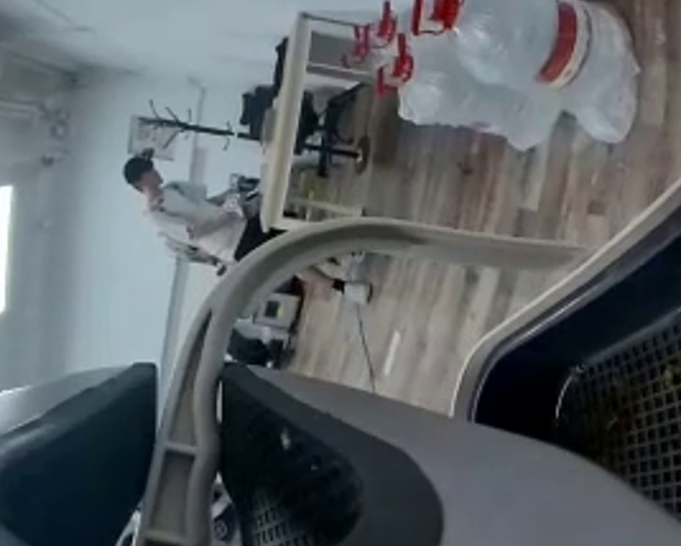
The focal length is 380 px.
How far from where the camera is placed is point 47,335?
2.960 meters

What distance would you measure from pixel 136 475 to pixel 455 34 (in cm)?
101.2

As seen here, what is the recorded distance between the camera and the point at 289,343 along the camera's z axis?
3.228m

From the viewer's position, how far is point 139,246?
3010 millimetres

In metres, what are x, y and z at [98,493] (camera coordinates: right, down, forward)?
(-0.051, 0.057, 0.078)

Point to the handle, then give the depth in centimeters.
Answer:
[192, 399], 10.3 centimeters

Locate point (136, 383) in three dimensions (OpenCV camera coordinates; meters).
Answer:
(-0.050, 0.032, 0.093)

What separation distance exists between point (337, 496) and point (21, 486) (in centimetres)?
5.9

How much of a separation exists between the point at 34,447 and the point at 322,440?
5.6cm

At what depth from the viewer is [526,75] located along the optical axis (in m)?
0.865

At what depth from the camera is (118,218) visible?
2893 mm

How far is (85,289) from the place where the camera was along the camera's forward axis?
9.721ft

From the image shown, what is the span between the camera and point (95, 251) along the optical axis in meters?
2.902

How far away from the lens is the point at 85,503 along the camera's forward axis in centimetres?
7.3
